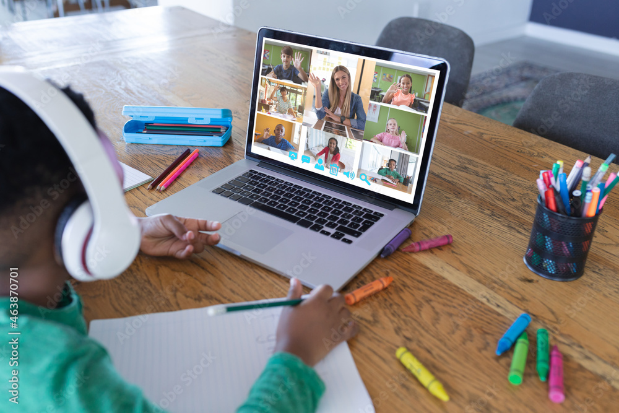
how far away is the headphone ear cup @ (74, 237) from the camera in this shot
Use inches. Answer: 25.2 in.
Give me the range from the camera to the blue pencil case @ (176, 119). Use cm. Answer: 119.0 cm.
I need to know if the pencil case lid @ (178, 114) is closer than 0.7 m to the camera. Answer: No.
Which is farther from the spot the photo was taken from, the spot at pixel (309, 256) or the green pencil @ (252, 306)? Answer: The spot at pixel (309, 256).
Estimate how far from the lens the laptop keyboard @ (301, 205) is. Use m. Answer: 0.985 m.
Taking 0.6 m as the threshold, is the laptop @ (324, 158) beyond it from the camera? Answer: Yes.
